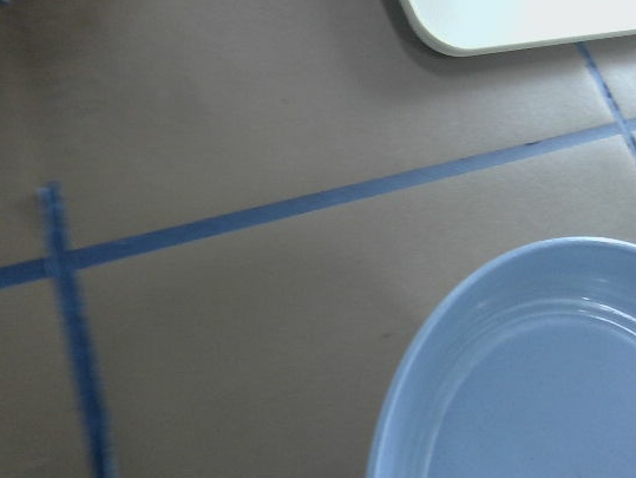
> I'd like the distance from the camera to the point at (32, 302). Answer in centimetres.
~24.3 centimetres.
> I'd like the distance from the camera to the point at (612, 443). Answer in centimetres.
~21.0 centimetres.
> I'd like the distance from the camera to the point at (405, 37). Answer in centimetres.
~37.3 centimetres.
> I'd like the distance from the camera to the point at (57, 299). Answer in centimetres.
~24.7 centimetres.
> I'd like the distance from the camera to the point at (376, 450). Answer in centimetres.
~16.6 centimetres.
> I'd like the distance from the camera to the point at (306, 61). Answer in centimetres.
~33.8 centimetres.
